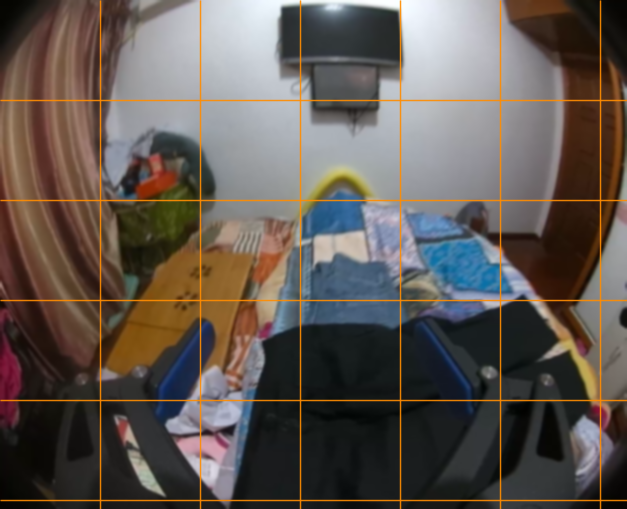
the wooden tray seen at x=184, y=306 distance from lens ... 57.6 cm.
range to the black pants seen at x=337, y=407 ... 28.6 cm.
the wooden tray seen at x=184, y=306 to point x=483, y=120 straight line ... 202.2 cm.
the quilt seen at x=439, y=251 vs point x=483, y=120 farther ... Point x=483, y=120.
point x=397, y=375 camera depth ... 30.0 cm.
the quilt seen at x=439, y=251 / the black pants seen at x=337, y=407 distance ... 57.7 cm.
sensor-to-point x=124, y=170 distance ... 112.5 cm.
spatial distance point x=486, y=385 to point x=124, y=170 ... 177.2 cm.
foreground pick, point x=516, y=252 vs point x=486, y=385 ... Point x=486, y=385.
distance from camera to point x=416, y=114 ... 127.1 cm.
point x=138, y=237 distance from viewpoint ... 120.2 cm.
